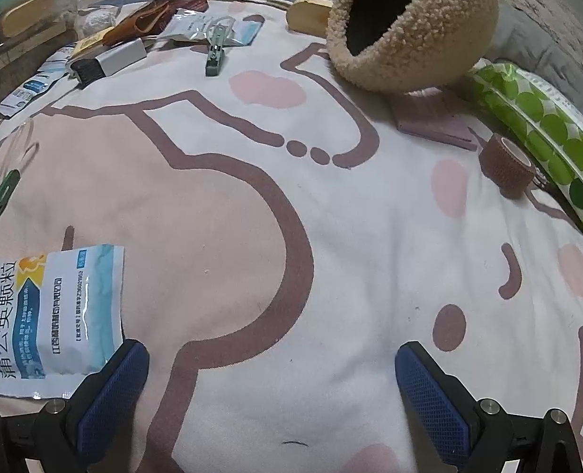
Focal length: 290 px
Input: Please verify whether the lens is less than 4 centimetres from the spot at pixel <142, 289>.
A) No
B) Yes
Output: A)
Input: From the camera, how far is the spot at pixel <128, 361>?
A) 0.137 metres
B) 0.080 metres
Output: B)
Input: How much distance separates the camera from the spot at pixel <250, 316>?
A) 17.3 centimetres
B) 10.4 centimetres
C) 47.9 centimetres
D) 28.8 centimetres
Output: B)
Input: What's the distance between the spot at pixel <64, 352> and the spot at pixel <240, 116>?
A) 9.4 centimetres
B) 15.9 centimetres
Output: B)
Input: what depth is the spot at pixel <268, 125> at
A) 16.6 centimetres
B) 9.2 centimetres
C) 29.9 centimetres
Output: A)
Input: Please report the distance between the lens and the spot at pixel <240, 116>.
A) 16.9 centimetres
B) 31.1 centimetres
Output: A)
